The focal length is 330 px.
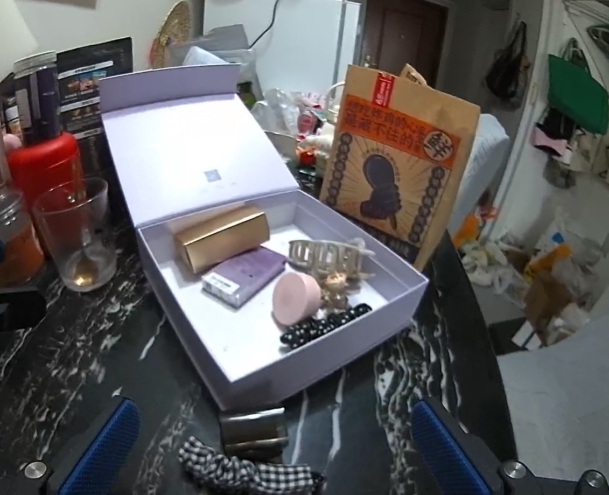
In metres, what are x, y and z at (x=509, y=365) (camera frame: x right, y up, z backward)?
(0.487, -0.251, -0.634)

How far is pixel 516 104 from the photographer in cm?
168.0

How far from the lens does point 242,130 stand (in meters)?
0.461

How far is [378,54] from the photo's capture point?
3267 millimetres

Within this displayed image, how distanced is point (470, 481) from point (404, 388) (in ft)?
0.743

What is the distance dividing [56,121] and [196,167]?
199 millimetres

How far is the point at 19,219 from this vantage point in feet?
0.888

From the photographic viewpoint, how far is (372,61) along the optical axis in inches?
130.75

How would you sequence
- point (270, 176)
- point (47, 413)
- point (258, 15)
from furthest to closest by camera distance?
point (258, 15), point (270, 176), point (47, 413)

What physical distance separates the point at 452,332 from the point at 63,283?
0.451 metres

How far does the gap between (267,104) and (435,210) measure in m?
0.360

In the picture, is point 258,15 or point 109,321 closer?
point 109,321

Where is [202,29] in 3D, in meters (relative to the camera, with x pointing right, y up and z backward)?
(-0.323, 0.770, -0.930)

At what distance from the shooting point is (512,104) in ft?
5.691

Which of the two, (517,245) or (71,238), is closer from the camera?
(71,238)

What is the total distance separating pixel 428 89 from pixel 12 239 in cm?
47.4

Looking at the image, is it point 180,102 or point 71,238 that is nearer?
point 71,238

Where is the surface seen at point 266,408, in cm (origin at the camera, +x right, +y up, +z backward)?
(-2.4, -10.3, -19.6)

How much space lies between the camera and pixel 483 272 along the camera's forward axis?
174.3cm

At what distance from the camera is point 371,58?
3309 millimetres

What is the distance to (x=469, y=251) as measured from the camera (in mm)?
1843

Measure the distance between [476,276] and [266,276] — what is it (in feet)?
5.626

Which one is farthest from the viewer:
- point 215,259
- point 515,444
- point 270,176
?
point 270,176
